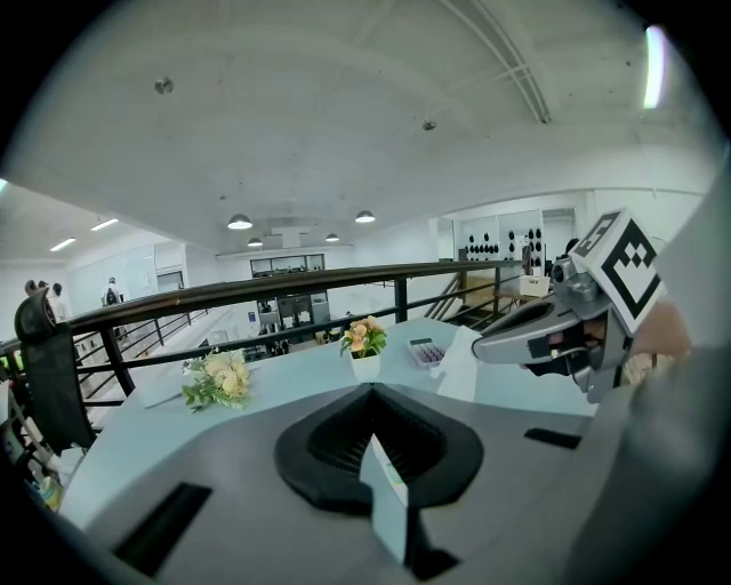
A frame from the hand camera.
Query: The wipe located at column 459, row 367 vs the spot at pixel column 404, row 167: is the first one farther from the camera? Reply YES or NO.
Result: NO
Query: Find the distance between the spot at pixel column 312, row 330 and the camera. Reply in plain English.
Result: Looks like 0.70 m.
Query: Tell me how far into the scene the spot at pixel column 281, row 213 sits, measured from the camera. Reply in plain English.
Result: Around 4.79 m.
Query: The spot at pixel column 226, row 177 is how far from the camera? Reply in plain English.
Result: Its depth is about 2.56 m.
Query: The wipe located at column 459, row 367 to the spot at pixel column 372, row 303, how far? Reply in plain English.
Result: About 5.89 m apart.
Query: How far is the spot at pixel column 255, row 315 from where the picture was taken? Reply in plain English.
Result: Its depth is about 5.85 m.
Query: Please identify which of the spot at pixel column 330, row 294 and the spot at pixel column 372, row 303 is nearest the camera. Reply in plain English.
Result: The spot at pixel column 372, row 303, I think.
